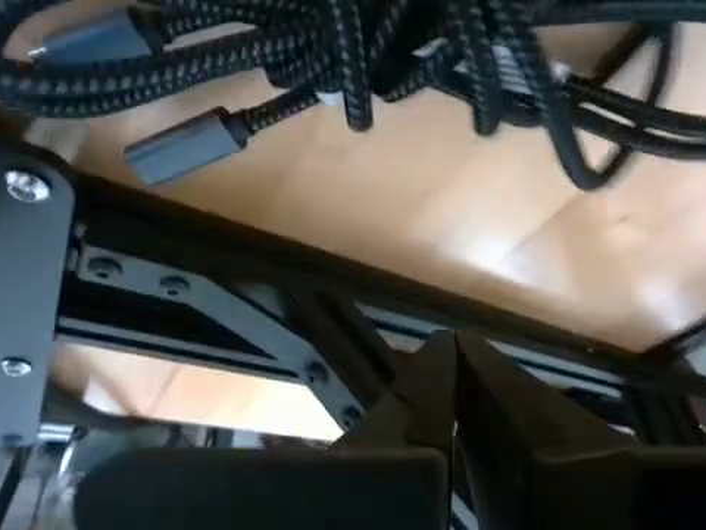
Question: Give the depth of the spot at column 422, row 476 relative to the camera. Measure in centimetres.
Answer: 3.5 cm

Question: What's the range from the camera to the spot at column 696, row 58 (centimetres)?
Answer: 15.8 cm

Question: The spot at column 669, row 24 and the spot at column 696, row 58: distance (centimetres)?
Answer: 2.4 cm

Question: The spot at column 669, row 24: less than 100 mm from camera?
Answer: no

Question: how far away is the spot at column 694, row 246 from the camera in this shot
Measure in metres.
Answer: 0.248 m

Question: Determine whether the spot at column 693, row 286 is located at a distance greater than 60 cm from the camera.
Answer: no

